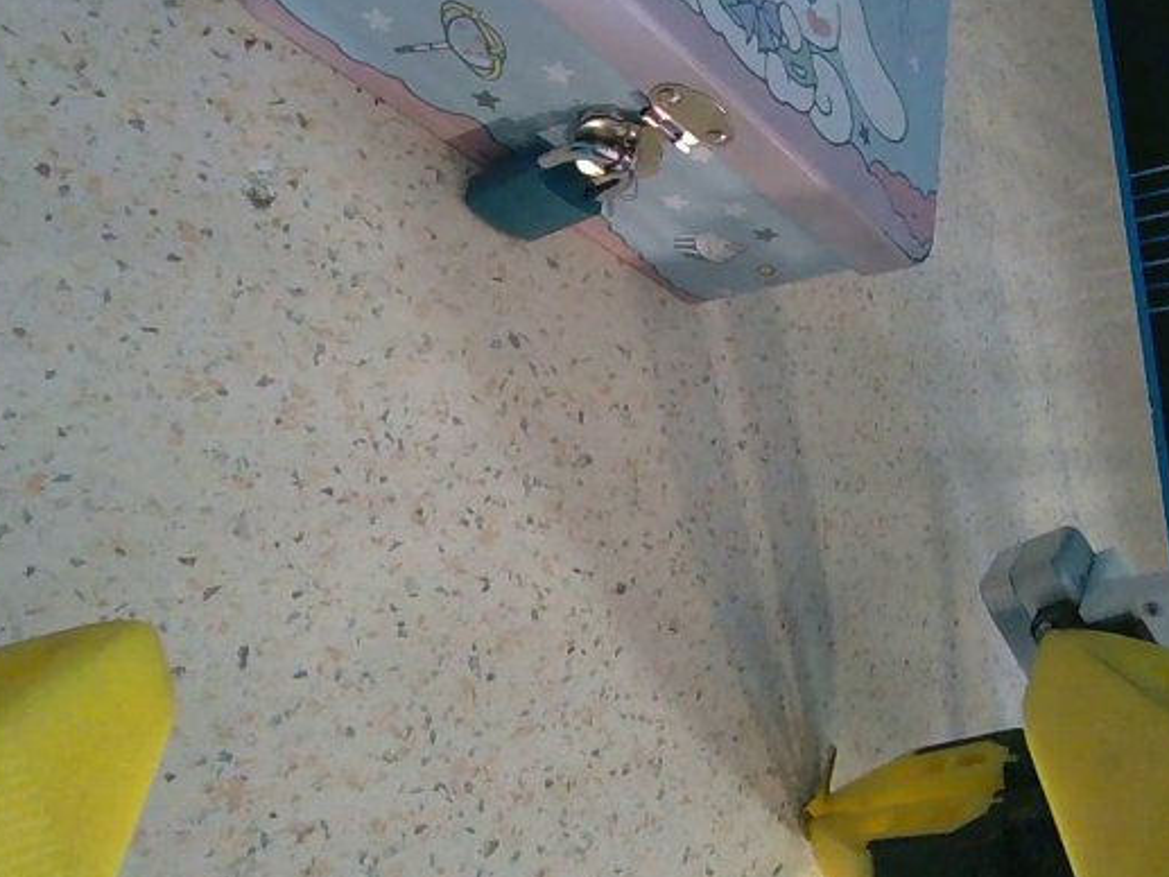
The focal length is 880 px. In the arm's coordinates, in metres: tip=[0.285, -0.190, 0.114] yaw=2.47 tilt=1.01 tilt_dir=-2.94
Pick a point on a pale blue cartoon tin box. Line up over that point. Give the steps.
Pale blue cartoon tin box: pixel (765, 12)
Where the gripper would land: (206, 619)
Offset right in the image ≈ 0.076 m
Offset up in the image ≈ 0.127 m
Image right, in the arm's axes = (cos(yaw), sin(yaw)) = (cos(2.47), sin(2.47)) = (-0.783, 0.622)
Image up, in the arm's axes = (-sin(yaw), cos(yaw)) = (-0.622, -0.783)
Move = offset right × image right + offset up × image up = 0.076 × (-0.783, 0.622) + 0.127 × (-0.622, -0.783) = (-0.139, -0.052) m
Goal = tip + move = (0.285, -0.190) + (-0.139, -0.052) = (0.146, -0.242) m
Distance to move = √((-0.139)² + (-0.052)²) = 0.148 m
Already lined up (within 0.02 m)? 0.148 ≥ 0.02, so no
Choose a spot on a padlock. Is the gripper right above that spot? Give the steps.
Padlock: pixel (532, 193)
Where the gripper would land: (206, 619)
Offset right in the image ≈ 0.059 m
Offset up in the image ≈ 0.096 m
Image right, in the arm's axes = (cos(yaw), sin(yaw)) = (cos(2.47), sin(2.47)) = (-0.783, 0.622)
Image up, in the arm's axes = (-sin(yaw), cos(yaw)) = (-0.622, -0.783)
Move = offset right × image right + offset up × image up = 0.059 × (-0.783, 0.622) + 0.096 × (-0.622, -0.783) = (-0.106, -0.038) m
Goal = tip + move = (0.285, -0.190) + (-0.106, -0.038) = (0.179, -0.228) m
Distance to move = √((-0.106)² + (-0.038)²) = 0.113 m
Lined up (within 0.02 m)? 0.113 ≥ 0.02, so no
